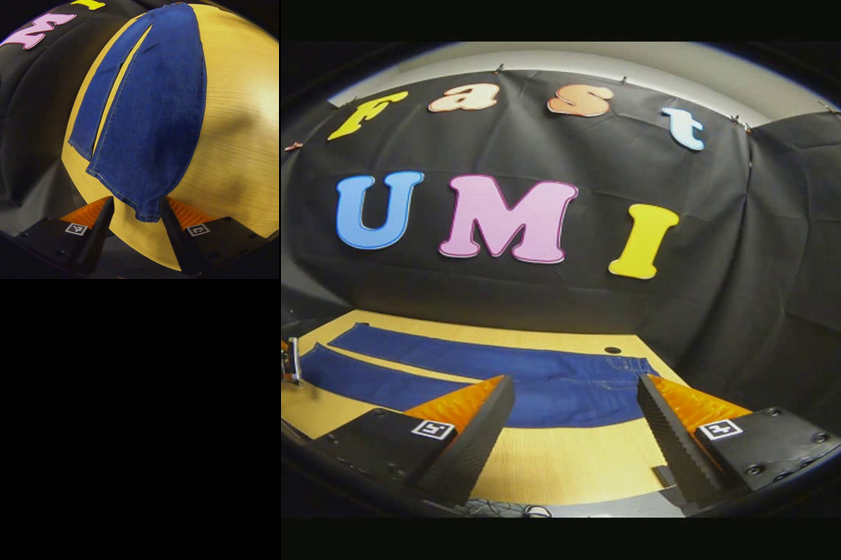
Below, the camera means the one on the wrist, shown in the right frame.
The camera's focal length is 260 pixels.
From the viewpoint of this photo, the spot at (x=734, y=161) is 67.1 cm away.
Looking through the camera, the spot at (x=745, y=180) is about 69.6 cm away.
The estimated depth of the spot at (x=481, y=289) from the camera is 69.8 cm.
The z-distance from the camera to the spot at (x=469, y=170) is 57.6 cm.
